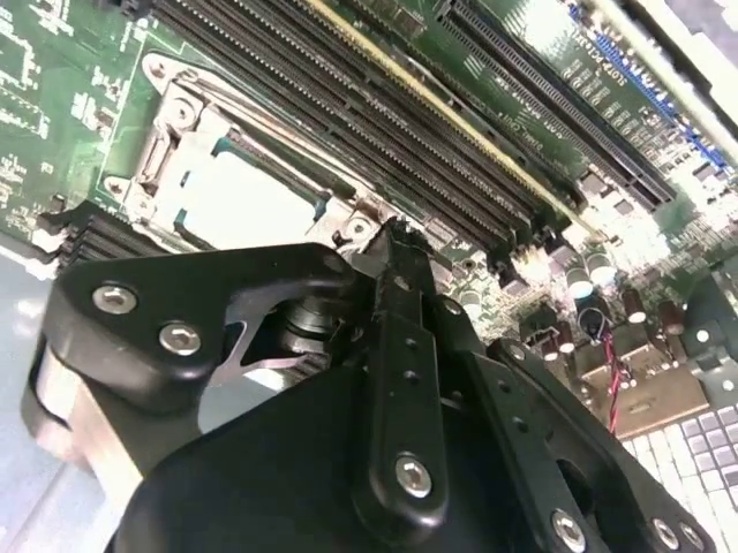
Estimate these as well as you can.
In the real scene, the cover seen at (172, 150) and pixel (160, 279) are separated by 9.3 cm, point to point.
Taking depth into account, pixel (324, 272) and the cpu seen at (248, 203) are 6.8 cm apart.
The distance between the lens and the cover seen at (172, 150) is 15.5 cm.
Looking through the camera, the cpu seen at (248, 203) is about 16.2 cm away.
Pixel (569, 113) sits 12.4 cm from the camera.
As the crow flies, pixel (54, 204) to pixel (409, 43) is 15.6 cm.
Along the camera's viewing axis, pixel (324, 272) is 10.7 cm out.
